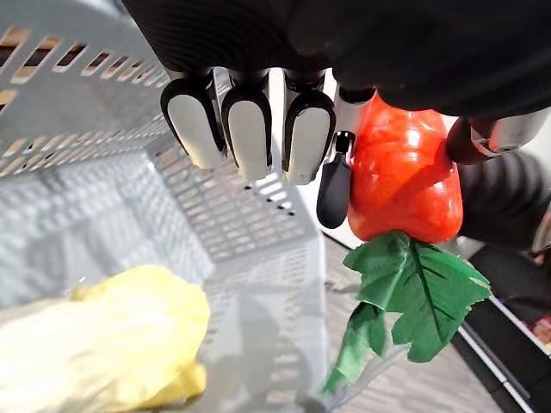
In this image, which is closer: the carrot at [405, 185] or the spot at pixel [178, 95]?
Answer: spot at pixel [178, 95]
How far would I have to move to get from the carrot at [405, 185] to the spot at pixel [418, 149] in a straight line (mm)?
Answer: 16
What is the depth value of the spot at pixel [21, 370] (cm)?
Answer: 12.5
